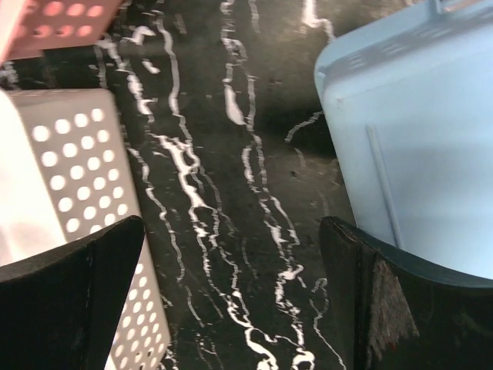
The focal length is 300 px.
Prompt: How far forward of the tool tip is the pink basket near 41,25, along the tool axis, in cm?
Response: roughly 6.9 cm

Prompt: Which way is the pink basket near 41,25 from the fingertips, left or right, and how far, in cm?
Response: left by 8.8 cm

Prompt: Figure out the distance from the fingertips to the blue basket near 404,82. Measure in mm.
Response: roughly 94 mm

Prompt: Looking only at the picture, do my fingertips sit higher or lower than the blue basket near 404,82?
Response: lower

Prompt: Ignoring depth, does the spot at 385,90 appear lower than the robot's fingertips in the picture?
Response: no

